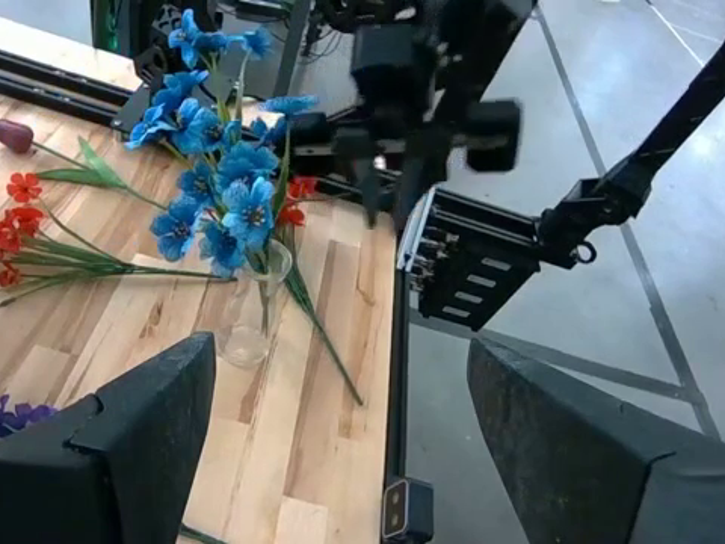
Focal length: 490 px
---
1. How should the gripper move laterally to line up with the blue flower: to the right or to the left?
Left
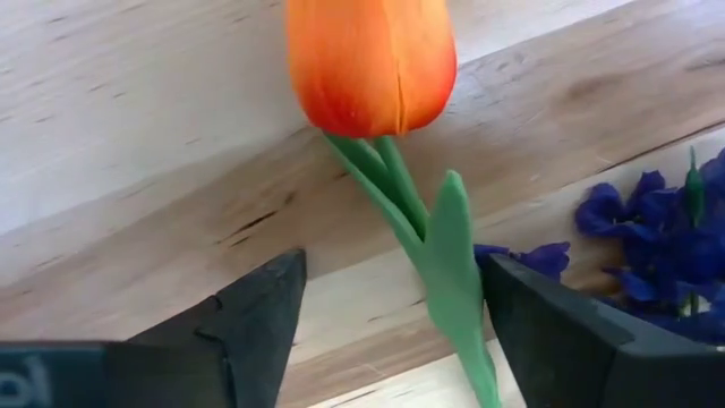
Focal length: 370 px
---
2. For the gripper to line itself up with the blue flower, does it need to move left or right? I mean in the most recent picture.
Right
